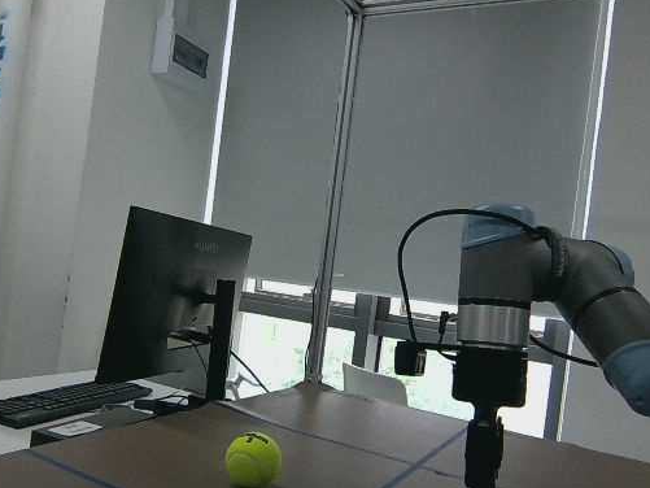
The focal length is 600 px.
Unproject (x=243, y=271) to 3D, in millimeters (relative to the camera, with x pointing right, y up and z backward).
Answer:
(-202, -69, -1478)

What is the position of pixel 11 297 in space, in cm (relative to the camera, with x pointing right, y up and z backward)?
(-127.3, -21.8, -237.1)

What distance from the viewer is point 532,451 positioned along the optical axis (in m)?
1.098

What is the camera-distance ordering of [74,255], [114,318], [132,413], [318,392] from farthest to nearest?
[74,255]
[318,392]
[132,413]
[114,318]

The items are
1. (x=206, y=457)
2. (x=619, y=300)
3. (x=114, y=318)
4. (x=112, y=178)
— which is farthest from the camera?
(x=112, y=178)

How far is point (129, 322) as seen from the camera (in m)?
1.050

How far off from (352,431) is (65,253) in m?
1.648

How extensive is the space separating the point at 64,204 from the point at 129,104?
51.3cm

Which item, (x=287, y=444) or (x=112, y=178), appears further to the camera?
(x=112, y=178)

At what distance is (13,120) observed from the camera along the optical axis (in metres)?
2.394

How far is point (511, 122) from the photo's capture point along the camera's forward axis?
255.5 cm

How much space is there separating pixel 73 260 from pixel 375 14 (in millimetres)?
1483

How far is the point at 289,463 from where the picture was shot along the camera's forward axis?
2.740ft

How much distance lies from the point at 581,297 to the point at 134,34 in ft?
7.709

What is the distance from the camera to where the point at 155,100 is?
2649 millimetres

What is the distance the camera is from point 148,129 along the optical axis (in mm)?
2625

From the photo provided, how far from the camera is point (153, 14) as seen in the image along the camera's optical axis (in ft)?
8.550

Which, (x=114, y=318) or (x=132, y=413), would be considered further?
(x=132, y=413)

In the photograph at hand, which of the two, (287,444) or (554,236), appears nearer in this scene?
(554,236)

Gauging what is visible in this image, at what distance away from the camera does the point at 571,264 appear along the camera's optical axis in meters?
0.640

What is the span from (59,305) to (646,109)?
235.1 centimetres

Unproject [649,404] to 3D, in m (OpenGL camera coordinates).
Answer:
(0.294, -0.146, -0.558)

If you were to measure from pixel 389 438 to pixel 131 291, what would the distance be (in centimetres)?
52.2
